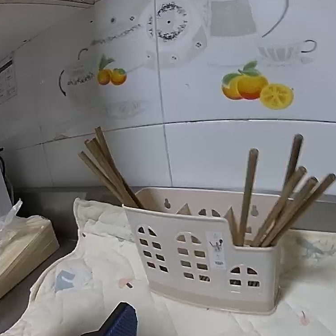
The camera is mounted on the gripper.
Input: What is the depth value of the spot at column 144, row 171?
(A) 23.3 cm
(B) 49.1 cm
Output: B
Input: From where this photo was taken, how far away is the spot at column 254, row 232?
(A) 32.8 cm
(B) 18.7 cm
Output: A
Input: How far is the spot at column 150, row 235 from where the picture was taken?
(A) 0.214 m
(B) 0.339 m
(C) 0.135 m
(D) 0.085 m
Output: B
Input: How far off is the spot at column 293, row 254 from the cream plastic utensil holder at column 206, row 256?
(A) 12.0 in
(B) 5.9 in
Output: B
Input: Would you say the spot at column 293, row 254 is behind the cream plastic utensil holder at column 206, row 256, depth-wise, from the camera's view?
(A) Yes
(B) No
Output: A
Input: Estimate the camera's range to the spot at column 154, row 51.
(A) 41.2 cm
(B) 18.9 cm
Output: A
